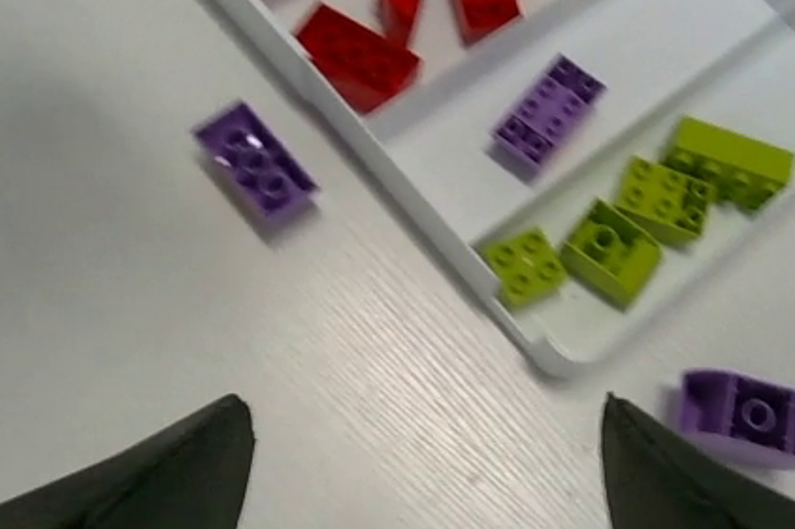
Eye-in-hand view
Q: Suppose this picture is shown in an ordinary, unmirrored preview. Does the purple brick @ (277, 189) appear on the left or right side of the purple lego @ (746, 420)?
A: left
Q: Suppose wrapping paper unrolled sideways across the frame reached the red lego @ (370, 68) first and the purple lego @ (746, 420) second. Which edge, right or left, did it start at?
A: left
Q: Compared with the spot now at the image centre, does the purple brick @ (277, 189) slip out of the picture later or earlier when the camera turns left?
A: later
